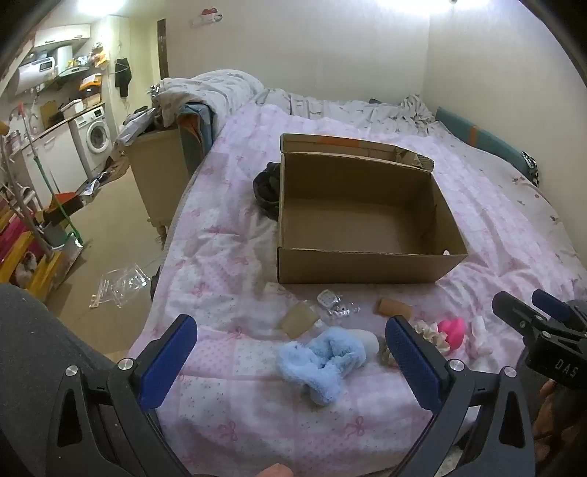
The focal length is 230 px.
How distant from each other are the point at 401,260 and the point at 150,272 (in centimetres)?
104.5

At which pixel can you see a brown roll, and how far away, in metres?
(394, 307), 0.284 metres

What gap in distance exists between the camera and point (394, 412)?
180mm

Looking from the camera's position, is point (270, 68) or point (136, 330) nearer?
point (136, 330)

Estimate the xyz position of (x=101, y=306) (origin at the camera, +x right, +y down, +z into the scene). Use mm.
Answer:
(-897, 268, 768)

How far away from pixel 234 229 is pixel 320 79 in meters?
1.616

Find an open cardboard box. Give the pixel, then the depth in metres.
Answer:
[367, 264], 0.274 metres

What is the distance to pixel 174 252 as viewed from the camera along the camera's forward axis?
0.384 m

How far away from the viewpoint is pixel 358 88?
140.1 centimetres

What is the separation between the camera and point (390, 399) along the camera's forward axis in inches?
7.53

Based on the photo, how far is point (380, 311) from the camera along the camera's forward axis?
287mm

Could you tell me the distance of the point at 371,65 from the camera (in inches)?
49.16

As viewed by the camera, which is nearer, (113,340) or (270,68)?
(113,340)

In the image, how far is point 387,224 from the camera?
16.02 inches

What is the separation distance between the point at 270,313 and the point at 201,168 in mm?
424

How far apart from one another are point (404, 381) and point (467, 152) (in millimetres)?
1301

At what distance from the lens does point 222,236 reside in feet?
1.243

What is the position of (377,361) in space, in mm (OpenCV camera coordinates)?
(106, 138, 239)

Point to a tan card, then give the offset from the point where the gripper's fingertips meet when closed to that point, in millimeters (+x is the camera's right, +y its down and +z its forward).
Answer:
(299, 320), offset (11, 53, 141)

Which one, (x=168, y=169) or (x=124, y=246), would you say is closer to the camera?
(x=168, y=169)
